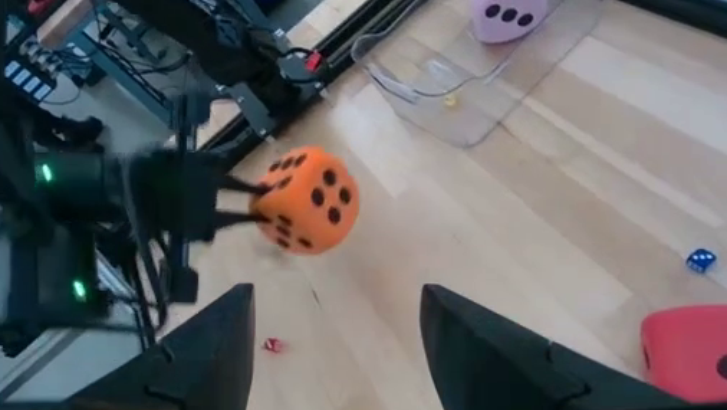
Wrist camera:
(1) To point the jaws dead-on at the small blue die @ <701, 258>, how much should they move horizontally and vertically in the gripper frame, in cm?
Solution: Shift 30.8 centimeters to the right and 9.8 centimeters down.
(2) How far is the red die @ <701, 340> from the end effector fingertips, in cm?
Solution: I'd put it at 30.7 centimeters.
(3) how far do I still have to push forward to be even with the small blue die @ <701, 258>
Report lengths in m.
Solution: Roughly 0.239 meters.
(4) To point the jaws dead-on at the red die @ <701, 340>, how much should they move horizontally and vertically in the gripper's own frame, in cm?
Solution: Aligning the claw with the red die @ <701, 340> in the gripper's frame takes 24.2 centimeters to the right and 11.4 centimeters down.
